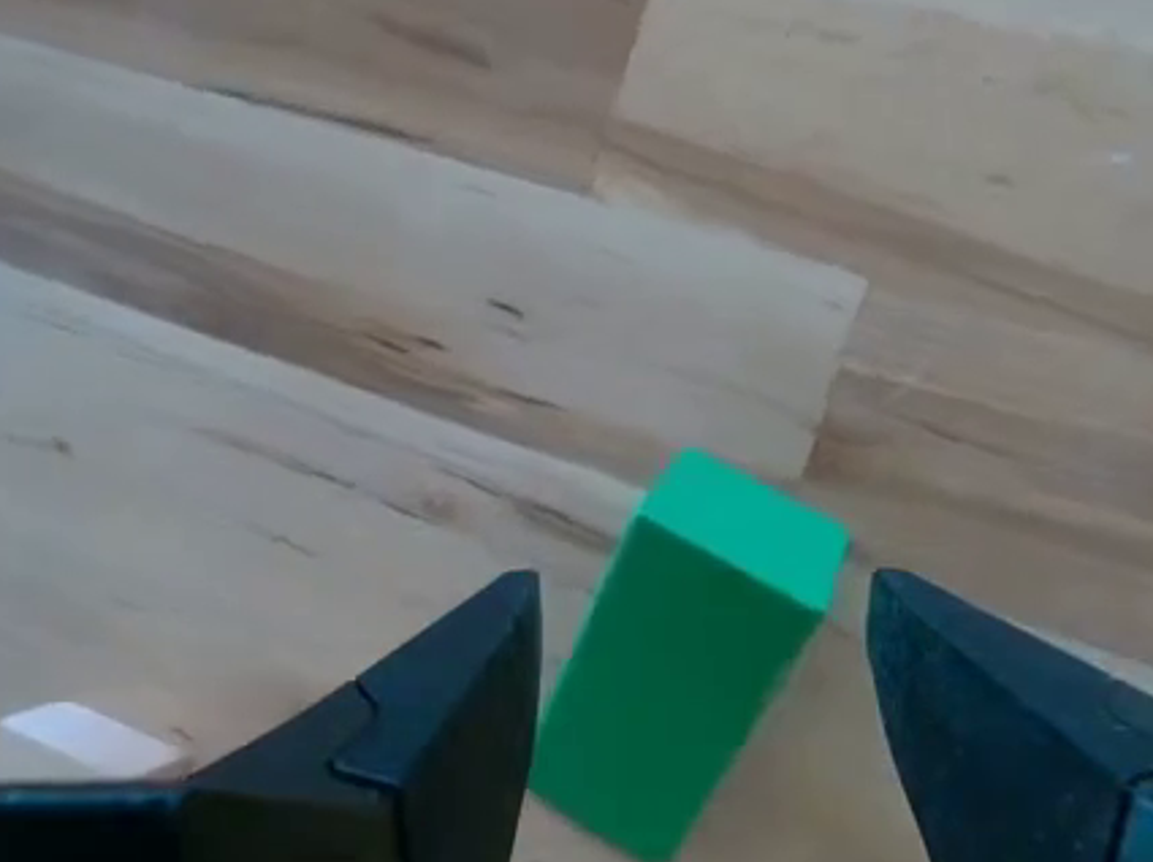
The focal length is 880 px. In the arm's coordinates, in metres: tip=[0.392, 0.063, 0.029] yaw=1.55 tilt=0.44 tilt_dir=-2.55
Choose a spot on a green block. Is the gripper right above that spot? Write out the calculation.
Green block: at (693, 651)
Where the gripper would land: (737, 586)
Error right in the image ≈ -0.008 m
Error up in the image ≈ -0.010 m
Image right, in the arm's axes = (cos(yaw), sin(yaw)) = (cos(1.55), sin(1.55)) = (0.021, 1.000)
Image up, in the arm's axes = (-sin(yaw), cos(yaw)) = (-1.000, 0.021)
Move = error right × image right + error up × image up = -0.008 × (0.021, 1.000) + (-0.010) × (-1.000, 0.021) = (0.010, -0.008) m
Goal = tip + move = (0.392, 0.063) + (0.010, -0.008) = (0.402, 0.055) m
Distance to move = √(0.010² + (-0.008)²) = 0.013 m
Lined up (within 0.02 m)? 0.013 < 0.02, so yes
